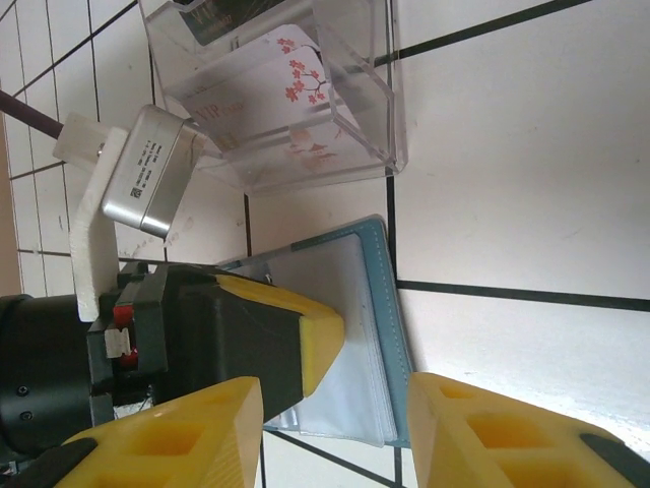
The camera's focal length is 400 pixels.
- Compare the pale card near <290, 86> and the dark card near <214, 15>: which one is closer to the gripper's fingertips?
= pale card
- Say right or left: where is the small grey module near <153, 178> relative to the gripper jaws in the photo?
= left
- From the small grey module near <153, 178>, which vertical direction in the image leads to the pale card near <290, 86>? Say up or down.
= up
